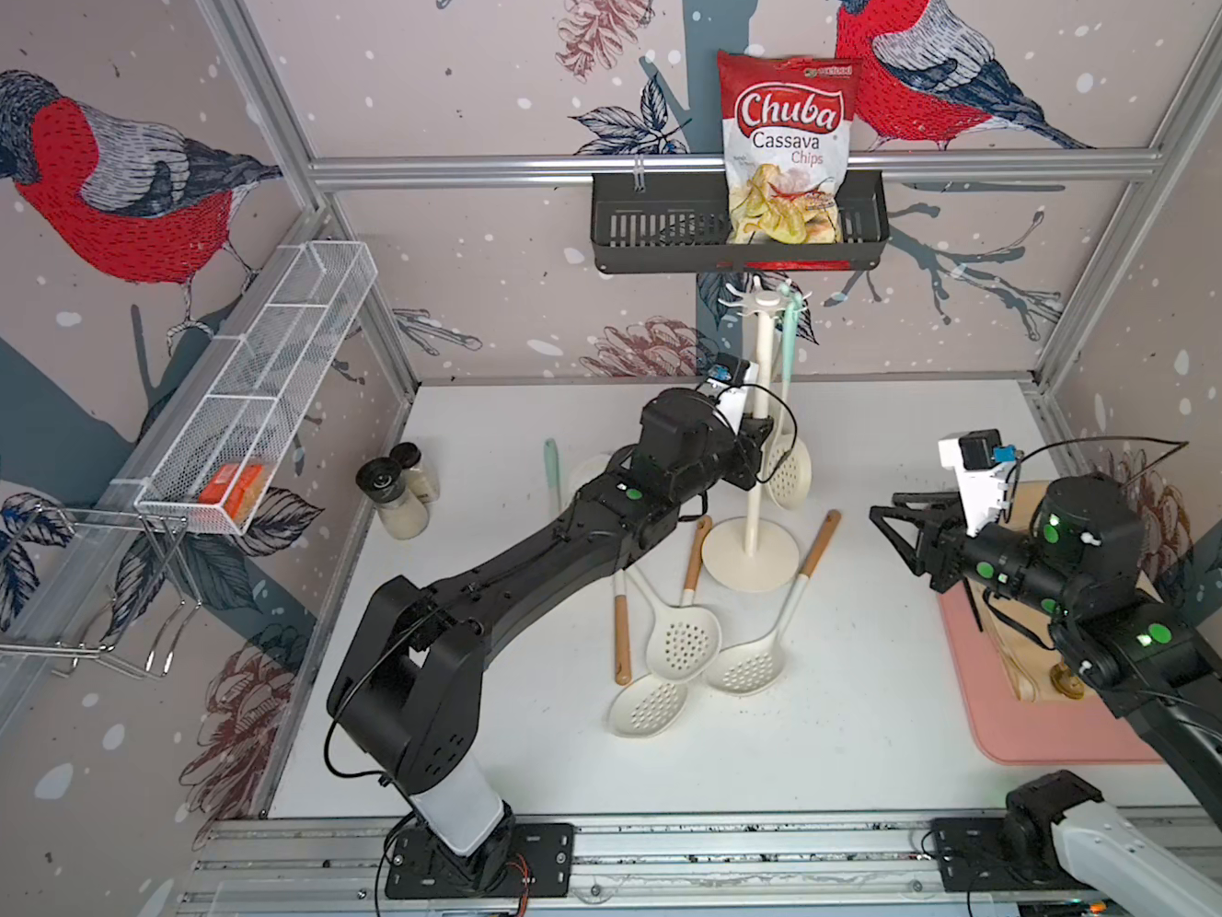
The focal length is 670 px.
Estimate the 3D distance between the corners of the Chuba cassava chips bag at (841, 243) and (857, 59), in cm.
22.2
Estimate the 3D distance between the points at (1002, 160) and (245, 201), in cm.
101.5
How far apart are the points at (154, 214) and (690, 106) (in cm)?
64.8
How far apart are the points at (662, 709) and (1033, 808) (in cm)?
41.5
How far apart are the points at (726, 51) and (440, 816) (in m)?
0.906
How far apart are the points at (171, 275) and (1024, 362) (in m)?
1.303
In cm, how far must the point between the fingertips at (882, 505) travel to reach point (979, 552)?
11.7
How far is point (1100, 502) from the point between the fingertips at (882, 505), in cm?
21.4
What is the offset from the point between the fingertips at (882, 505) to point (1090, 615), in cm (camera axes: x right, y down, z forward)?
12.0, 7.0, -16.3
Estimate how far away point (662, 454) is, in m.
0.634
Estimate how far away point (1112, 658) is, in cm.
50.0
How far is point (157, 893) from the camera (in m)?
0.701
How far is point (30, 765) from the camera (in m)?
0.591
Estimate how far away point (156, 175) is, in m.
0.723
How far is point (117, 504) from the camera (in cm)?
62.4
